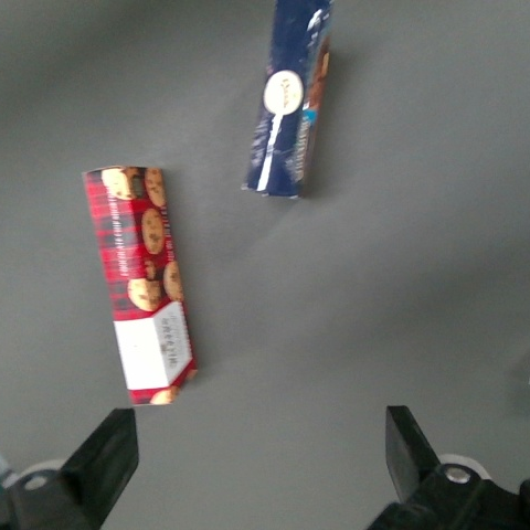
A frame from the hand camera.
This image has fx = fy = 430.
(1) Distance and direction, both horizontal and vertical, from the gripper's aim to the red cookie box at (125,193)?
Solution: 5.5in to the left and 3.3in up
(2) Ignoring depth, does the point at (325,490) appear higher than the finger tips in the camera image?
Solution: no
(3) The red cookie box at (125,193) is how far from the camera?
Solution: 15.9in
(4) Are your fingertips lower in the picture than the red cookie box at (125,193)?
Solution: yes
